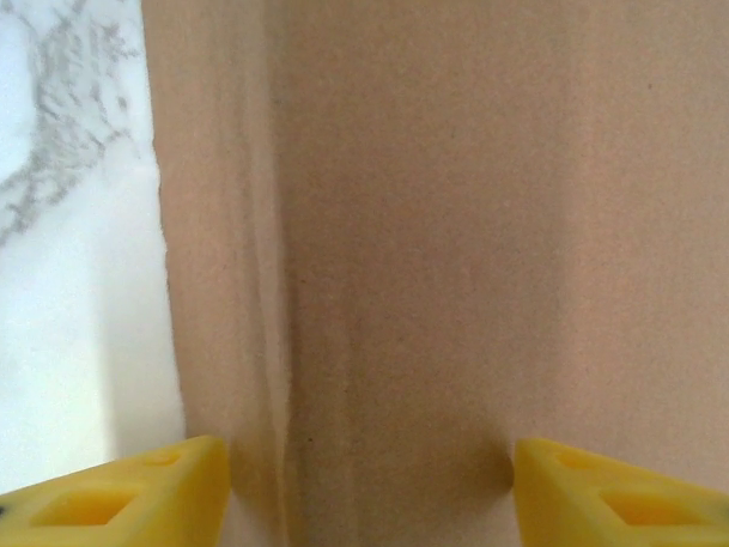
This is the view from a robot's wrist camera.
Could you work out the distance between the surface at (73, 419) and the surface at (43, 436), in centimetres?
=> 0.6
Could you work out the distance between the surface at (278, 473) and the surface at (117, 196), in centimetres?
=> 6.5
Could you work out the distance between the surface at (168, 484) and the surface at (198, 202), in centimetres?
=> 4.8
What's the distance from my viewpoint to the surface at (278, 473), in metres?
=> 0.086
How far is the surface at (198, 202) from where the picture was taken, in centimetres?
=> 8.6
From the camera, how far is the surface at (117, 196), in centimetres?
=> 9.8
